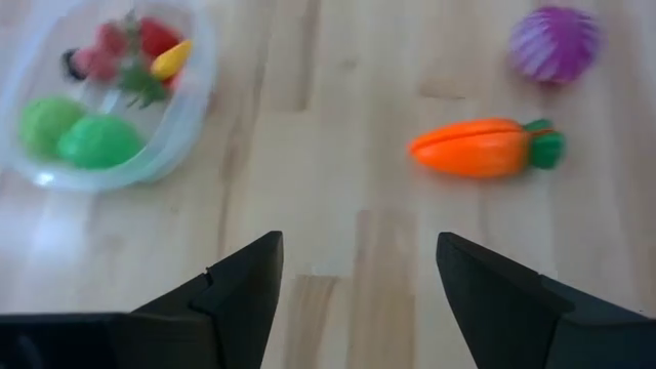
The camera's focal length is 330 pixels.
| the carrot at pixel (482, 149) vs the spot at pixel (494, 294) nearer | the spot at pixel (494, 294) |
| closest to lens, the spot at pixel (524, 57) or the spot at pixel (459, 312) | the spot at pixel (459, 312) |
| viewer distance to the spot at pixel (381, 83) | 26.6cm |
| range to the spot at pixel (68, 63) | 29.3cm |
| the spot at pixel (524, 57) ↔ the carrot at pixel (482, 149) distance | 8.2cm |
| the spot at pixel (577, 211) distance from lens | 22.1cm |
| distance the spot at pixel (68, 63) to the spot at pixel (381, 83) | 27.8cm |
